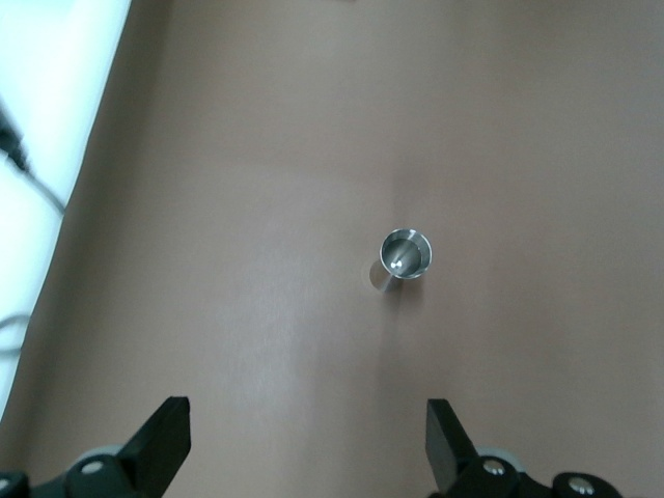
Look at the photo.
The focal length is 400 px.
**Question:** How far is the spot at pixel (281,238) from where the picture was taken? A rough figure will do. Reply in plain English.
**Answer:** It's roughly 49 cm from the lens.

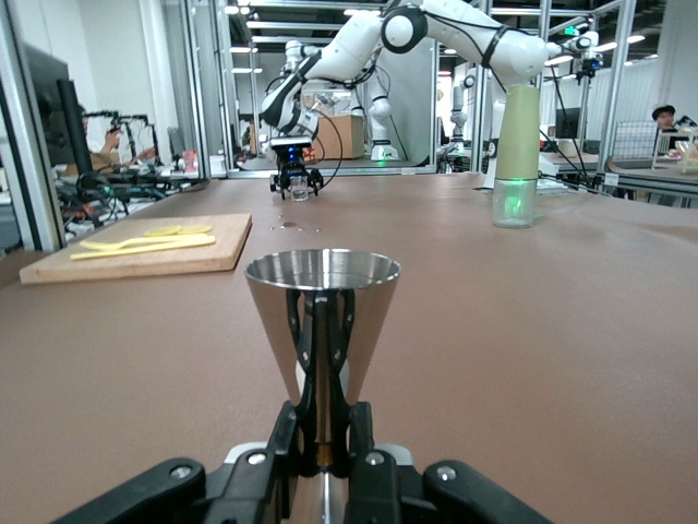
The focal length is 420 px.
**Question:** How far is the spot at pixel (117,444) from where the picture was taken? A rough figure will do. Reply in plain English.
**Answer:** It's roughly 22 cm from the lens.

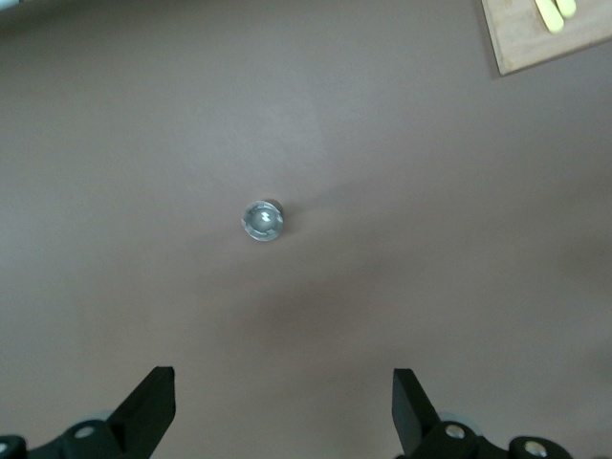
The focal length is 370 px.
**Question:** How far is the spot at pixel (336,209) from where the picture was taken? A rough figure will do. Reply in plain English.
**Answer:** It's roughly 58 cm from the lens.

